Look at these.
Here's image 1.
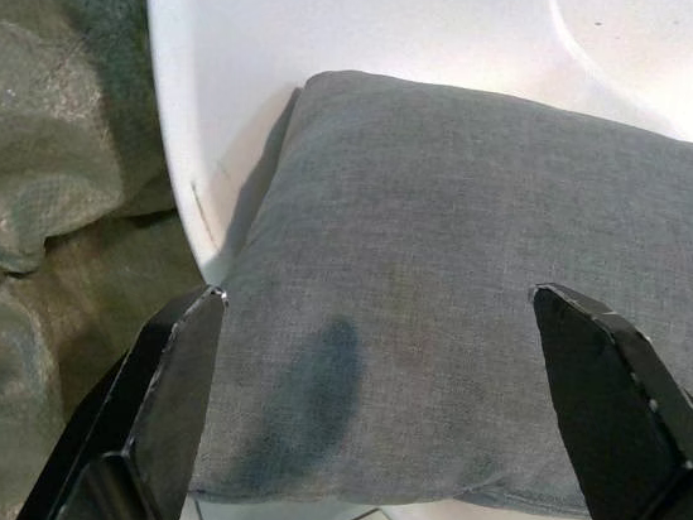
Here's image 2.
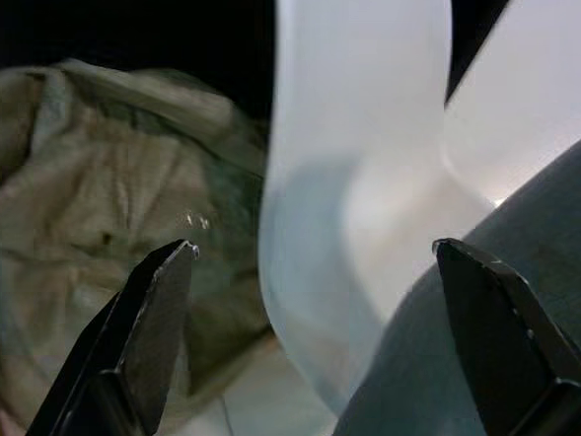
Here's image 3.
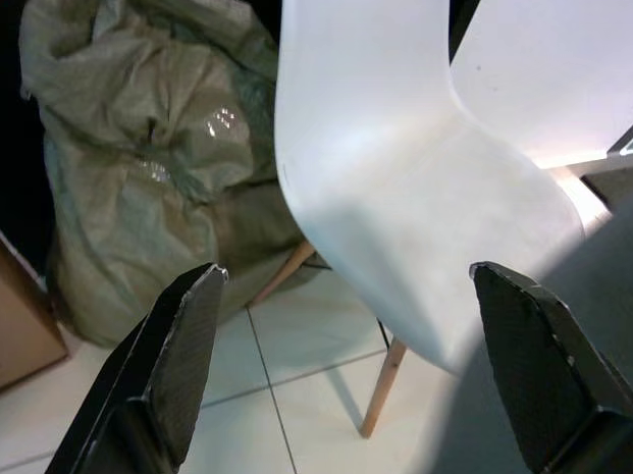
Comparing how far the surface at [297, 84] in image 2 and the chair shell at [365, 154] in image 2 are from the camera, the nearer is the surface at [297, 84] in image 2.
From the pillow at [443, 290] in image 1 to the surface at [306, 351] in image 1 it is 5.2 cm.
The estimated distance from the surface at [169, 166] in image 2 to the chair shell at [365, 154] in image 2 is 24.4 cm.
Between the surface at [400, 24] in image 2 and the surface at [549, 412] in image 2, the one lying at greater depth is the surface at [400, 24] in image 2.
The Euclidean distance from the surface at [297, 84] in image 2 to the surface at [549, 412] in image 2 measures 32.3 cm.
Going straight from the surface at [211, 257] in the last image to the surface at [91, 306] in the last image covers 26.4 cm.
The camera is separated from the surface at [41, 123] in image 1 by 25.7 cm.
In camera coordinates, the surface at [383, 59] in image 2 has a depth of 46.9 cm.
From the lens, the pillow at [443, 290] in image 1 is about 18.3 cm away.
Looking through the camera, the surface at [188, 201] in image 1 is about 23.7 cm away.
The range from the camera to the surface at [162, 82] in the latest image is 54.8 cm.
